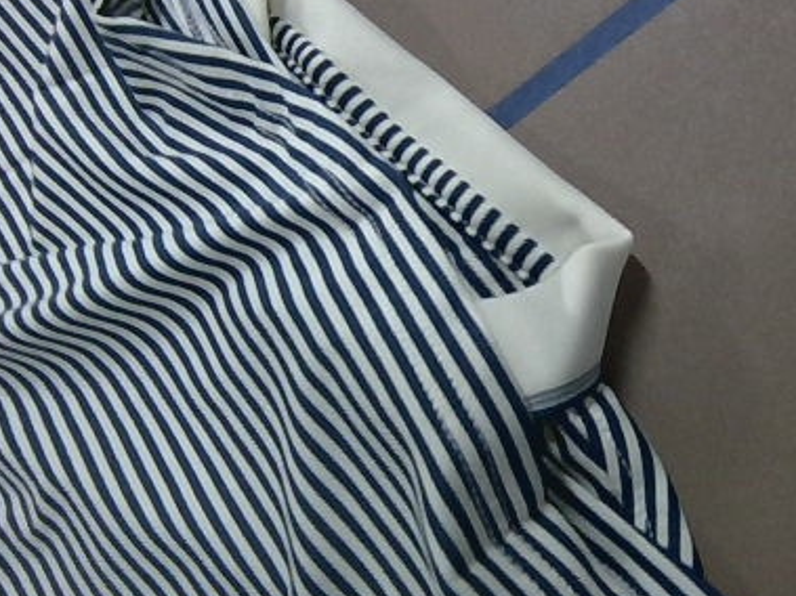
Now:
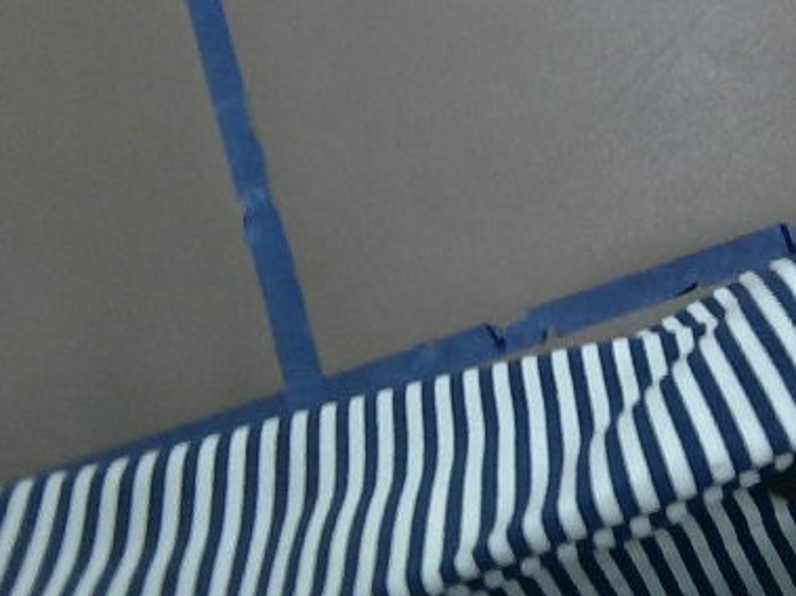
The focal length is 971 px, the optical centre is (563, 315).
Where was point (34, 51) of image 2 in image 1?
out of view
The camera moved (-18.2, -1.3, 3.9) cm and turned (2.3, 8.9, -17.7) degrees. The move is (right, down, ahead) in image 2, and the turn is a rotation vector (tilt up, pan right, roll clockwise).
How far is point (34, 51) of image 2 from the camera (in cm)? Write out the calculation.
Match in image 1: out of view, so can't triangulate
Estimated depth ≈ 28.6 cm
